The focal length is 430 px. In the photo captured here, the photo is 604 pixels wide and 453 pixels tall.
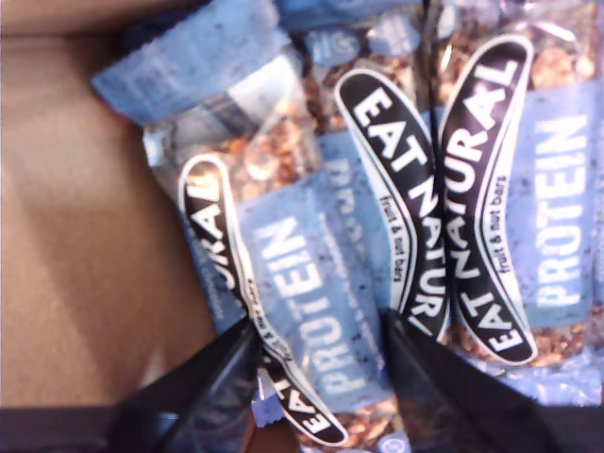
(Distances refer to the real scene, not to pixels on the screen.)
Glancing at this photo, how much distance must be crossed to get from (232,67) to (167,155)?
2.7cm

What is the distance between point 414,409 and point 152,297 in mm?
74

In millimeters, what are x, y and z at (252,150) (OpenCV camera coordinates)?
(-13, -19, 100)

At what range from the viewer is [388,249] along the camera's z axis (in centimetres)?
12.1

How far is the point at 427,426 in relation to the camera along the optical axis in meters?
0.09

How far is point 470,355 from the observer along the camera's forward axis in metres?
0.13

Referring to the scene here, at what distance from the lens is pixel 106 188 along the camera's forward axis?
10.6cm

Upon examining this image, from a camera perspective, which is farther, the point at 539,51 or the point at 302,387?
the point at 302,387

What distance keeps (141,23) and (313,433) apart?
120mm

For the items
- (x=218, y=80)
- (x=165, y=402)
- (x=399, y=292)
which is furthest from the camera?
(x=399, y=292)

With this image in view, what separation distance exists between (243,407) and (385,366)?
0.128 ft

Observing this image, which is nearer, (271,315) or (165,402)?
(165,402)

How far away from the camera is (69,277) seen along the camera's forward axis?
0.09m

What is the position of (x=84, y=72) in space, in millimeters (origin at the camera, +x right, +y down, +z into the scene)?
(-55, -39, 104)

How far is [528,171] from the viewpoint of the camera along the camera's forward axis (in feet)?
0.35

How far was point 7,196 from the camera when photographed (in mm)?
83

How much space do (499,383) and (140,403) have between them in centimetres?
7.1

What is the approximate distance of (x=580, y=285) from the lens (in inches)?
4.56

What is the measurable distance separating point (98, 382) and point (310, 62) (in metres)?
0.09

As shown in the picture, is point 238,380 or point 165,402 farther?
point 238,380

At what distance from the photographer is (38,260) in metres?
0.09

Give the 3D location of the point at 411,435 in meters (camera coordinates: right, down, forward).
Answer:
(0.025, 0.050, 0.106)

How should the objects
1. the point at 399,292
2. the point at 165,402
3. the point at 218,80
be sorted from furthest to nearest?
the point at 399,292
the point at 218,80
the point at 165,402
